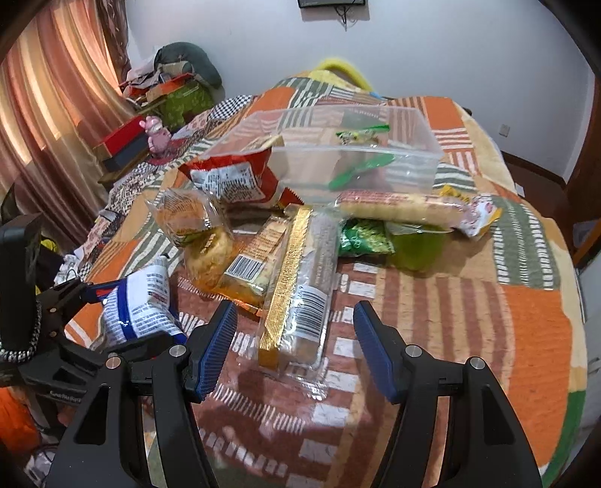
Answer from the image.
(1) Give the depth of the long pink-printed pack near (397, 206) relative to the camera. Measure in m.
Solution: 0.163 meters
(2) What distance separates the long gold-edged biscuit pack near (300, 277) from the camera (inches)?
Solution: 5.5 inches
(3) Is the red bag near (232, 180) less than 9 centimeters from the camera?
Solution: no
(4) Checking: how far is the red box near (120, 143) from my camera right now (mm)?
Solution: 789 millimeters
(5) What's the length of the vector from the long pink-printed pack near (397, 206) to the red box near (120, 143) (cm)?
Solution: 120.0 centimeters
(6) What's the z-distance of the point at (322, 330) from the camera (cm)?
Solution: 13.0 centimeters
